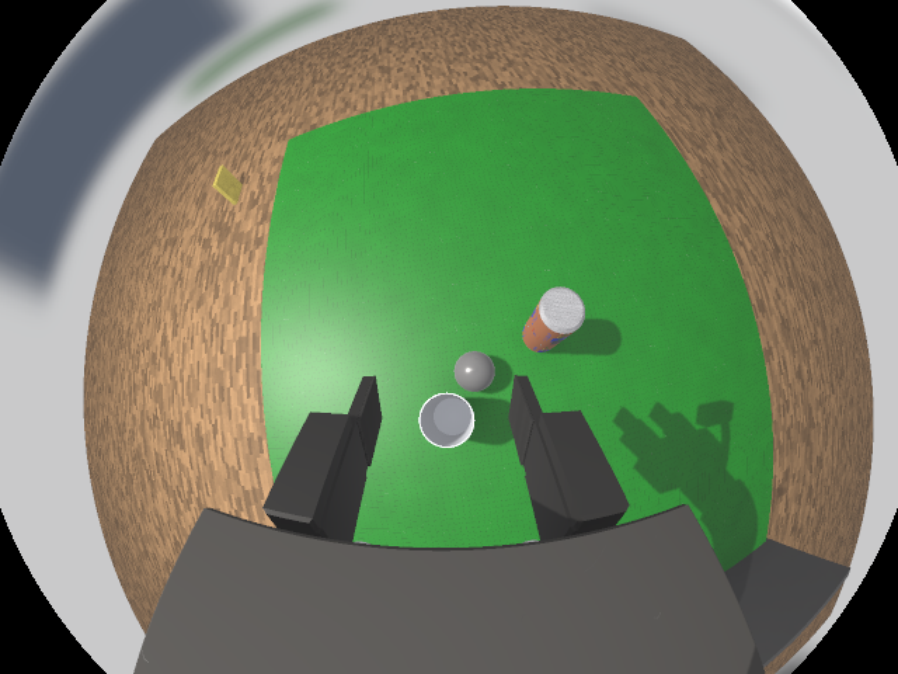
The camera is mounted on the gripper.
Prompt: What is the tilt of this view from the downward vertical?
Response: 13 deg

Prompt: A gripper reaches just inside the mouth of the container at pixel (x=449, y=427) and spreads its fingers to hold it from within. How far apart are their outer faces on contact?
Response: 0.062 m

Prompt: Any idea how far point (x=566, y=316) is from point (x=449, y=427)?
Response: 0.225 m

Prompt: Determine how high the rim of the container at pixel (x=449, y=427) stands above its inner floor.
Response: 0.082 m

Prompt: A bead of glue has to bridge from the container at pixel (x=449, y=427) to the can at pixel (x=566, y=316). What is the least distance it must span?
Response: 0.116 m

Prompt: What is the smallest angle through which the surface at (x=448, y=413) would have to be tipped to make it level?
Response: 0 deg

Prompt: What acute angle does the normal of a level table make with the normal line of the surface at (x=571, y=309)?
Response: 0 deg

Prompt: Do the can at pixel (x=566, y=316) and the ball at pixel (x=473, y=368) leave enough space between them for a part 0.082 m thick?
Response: no

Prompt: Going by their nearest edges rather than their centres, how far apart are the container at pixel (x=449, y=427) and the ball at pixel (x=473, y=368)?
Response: 0.012 m

